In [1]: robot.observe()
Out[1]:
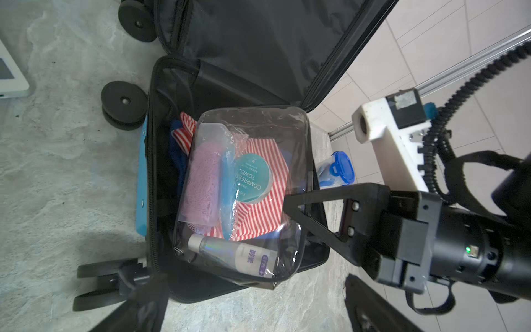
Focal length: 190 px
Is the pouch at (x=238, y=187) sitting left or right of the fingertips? left
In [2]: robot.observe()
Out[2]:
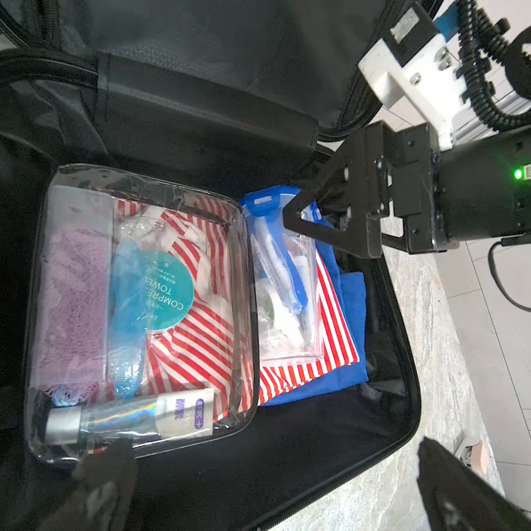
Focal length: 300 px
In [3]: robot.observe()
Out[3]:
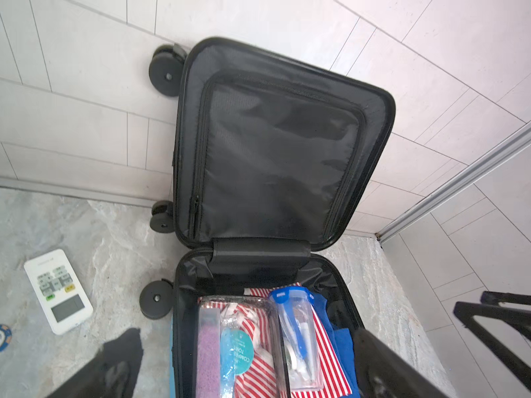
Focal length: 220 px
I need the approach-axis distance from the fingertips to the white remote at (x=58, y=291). about 21.1 cm
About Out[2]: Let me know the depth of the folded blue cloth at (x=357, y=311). about 34.0 cm
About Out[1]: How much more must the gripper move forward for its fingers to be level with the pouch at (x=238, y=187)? about 11.4 cm
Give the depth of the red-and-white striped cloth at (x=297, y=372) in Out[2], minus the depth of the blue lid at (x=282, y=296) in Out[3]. -14.8 cm
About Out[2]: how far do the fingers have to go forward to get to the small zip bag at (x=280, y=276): about 20.3 cm
